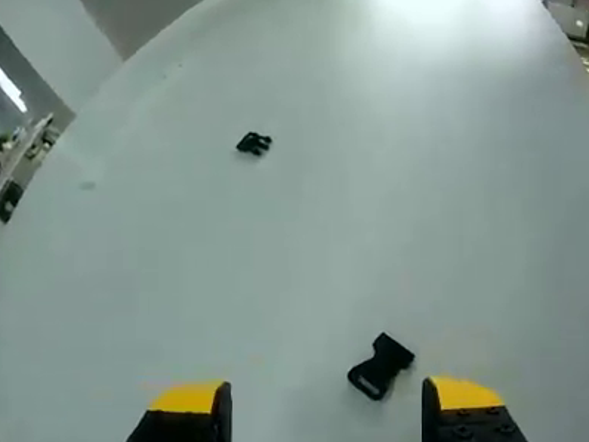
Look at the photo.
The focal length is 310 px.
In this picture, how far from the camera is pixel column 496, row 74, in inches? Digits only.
8.2
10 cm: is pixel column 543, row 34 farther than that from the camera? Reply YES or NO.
YES
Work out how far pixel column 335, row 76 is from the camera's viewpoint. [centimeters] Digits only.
28.0
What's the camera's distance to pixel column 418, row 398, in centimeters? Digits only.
11.7
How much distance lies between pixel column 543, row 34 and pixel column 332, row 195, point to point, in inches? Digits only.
12.5
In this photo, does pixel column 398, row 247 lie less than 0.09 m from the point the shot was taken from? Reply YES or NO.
NO
